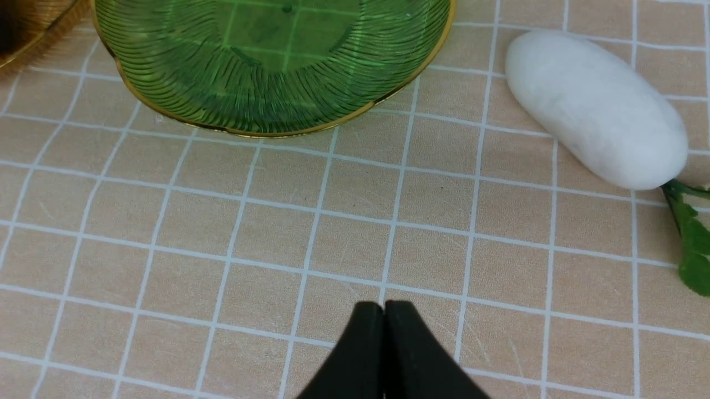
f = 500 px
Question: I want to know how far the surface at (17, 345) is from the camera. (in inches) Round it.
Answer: 12

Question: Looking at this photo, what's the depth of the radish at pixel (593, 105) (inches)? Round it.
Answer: 12

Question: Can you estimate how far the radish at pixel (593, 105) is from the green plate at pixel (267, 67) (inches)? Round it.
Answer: 9

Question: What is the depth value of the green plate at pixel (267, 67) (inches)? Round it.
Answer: 14

